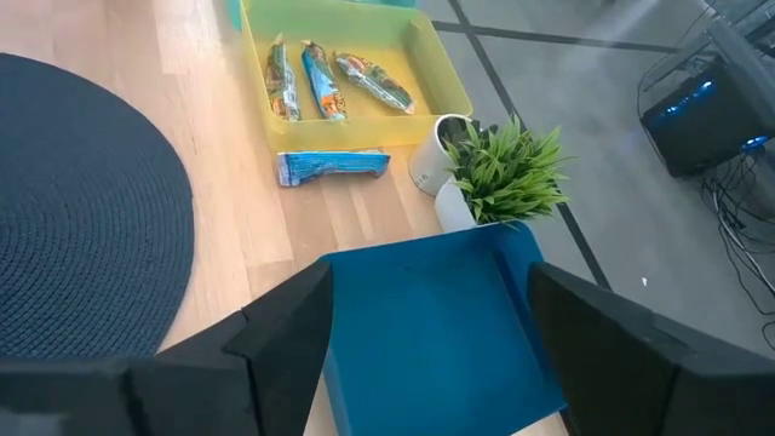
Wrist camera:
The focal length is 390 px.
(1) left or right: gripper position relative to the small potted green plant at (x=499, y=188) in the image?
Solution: Left.
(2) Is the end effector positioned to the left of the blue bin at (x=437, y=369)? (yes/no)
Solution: Yes.
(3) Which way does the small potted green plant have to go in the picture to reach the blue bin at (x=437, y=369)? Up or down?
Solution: Down.
